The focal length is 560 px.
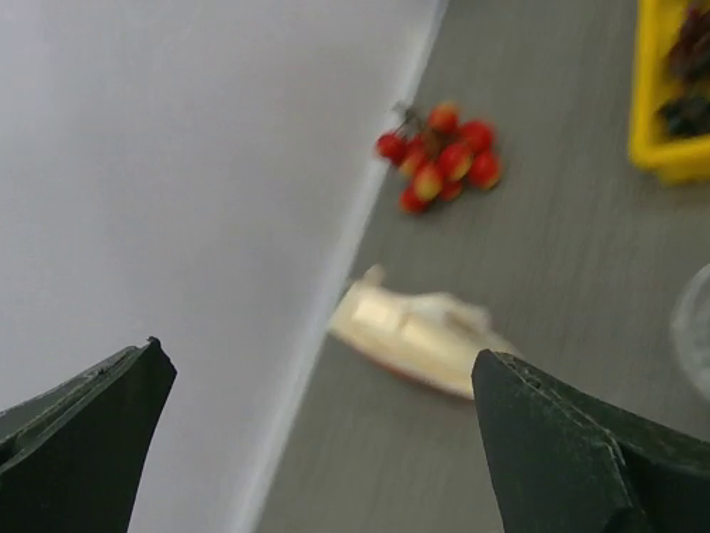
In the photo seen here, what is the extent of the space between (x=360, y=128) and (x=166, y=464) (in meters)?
0.52

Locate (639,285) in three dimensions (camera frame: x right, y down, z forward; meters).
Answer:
(0.258, 0.018, 0.513)

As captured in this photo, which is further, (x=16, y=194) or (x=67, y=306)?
(x=67, y=306)

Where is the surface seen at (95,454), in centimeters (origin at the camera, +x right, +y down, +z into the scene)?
(-5.1, 3.7, 10.5)

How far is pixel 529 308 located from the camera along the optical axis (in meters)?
0.57

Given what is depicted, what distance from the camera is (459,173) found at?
0.66m

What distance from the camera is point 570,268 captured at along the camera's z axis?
1.848ft

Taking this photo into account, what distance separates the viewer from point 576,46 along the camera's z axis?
27.19 inches

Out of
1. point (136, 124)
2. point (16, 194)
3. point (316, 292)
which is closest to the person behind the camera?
point (16, 194)

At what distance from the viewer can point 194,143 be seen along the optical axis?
62.9 centimetres

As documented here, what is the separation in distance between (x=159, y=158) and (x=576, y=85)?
48.1cm

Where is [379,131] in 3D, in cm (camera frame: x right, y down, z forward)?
(3.5, -20.1, 84.5)

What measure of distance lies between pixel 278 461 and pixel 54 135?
44.9cm

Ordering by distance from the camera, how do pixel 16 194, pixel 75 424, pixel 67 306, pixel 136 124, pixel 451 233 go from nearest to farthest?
pixel 75 424
pixel 16 194
pixel 67 306
pixel 136 124
pixel 451 233

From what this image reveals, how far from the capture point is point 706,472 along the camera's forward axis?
65mm

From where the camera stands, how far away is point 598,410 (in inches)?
3.90

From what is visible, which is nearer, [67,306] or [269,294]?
[67,306]

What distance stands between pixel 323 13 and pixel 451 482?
608mm

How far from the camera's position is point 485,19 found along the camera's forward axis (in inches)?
32.38

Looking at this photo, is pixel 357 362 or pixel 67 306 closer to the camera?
pixel 67 306

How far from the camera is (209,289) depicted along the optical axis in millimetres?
648

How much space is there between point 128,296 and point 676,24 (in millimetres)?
644

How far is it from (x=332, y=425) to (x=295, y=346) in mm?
130
